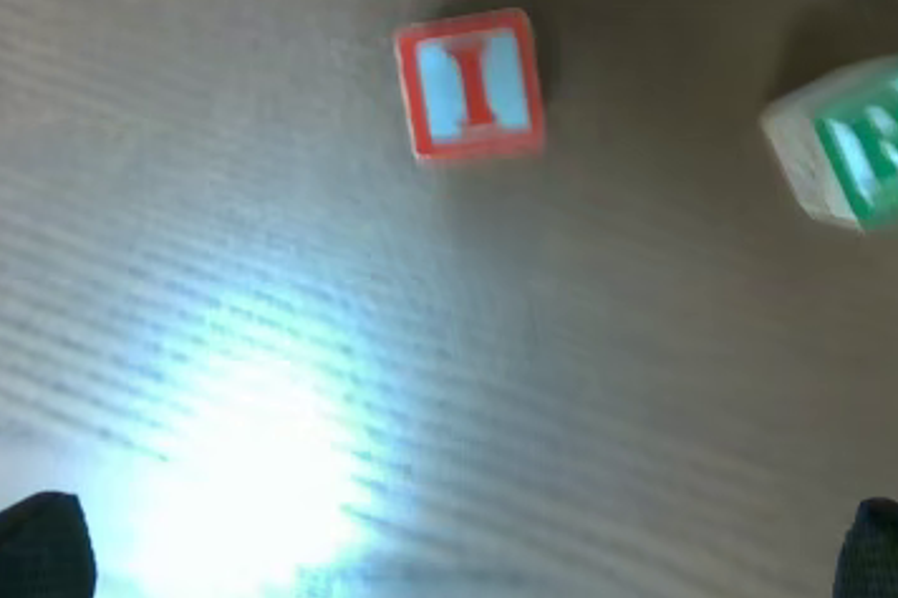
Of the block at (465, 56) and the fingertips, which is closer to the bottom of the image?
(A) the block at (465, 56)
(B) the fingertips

(B)

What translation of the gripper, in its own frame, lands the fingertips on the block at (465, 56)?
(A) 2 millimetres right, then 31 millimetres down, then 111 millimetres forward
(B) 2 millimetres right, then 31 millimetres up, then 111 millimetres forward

(B)

